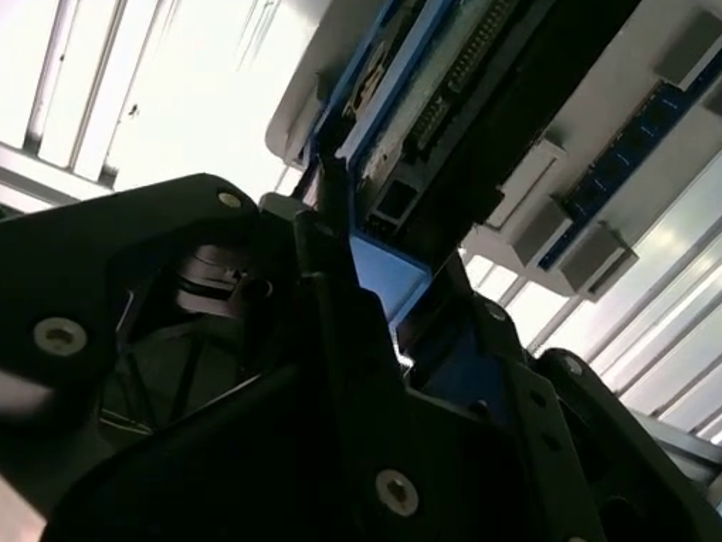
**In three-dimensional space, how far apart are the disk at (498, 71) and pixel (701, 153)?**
~0.24 m

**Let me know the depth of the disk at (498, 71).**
~0.11 m

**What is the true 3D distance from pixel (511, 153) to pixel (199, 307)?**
~0.07 m

